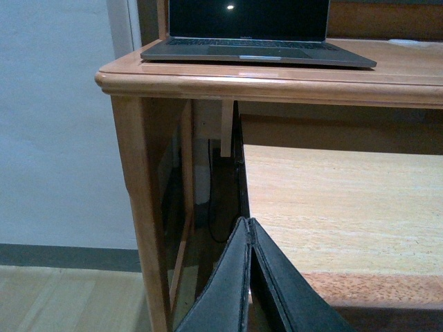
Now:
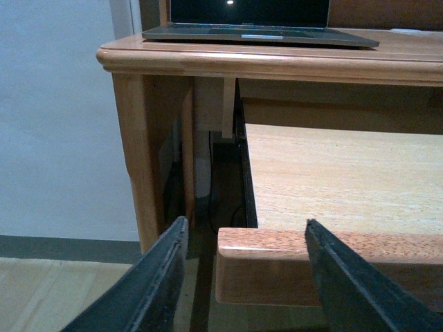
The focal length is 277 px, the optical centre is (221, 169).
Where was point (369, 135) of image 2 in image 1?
[366, 156]
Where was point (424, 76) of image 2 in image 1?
[421, 99]
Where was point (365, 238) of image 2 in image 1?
[360, 280]
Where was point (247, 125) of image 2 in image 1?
[245, 146]
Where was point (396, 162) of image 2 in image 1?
[393, 187]
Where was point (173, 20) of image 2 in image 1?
[172, 33]
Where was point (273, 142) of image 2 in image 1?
[270, 165]
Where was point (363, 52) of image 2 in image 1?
[361, 73]
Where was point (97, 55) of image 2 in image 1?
[96, 79]
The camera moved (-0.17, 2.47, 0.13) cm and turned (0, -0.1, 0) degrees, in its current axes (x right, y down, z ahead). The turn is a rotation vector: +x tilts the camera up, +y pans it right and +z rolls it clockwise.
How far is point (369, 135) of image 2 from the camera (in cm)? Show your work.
Same point in image 1: (366, 156)
Lens distortion: small
Corrected for the turn = (366, 156) rotated by (0, 0.1, 0) degrees = (367, 156)
Disparity in y = 156 - 135 = 21 px
Pixels from centre = 156 - 169 = -13 px
Depth = (focal length * move down - pixels from centre * move ahead) / disparity = (277 * 2.47 - (-13) * 0.13) / 21 = (684.19 - (-1.69)) / 21 = 685.88 / 21 = 32.7 cm
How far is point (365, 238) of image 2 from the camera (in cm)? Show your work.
Same point in image 1: (360, 280)
Lens distortion: small
Corrected for the turn = (360, 280) rotated by (0, 0.1, 0) degrees = (361, 280)
Disparity in y = 280 - 238 = 42 px
Pixels from centre = 280 - 169 = 111 px
Depth = (focal length * move down - pixels from centre * move ahead) / disparity = (277 * 2.47 - 111 * 0.13) / 42 = (684.19 - 14.43) / 42 = 669.76 / 42 = 15.9 cm
